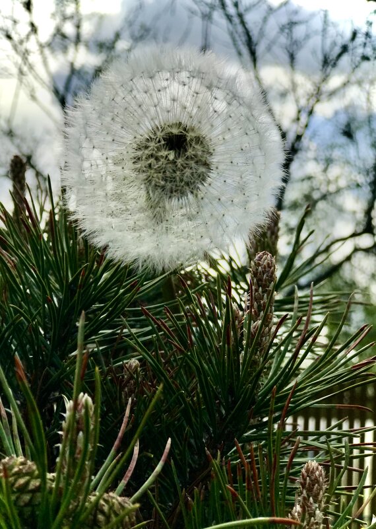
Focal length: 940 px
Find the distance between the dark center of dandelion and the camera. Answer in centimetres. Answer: ~21.5 cm.
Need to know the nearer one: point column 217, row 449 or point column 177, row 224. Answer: Point column 217, row 449.
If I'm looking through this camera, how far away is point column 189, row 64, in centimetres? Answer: ~21.0 cm.
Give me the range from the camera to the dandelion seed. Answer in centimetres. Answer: ~21.3 cm.
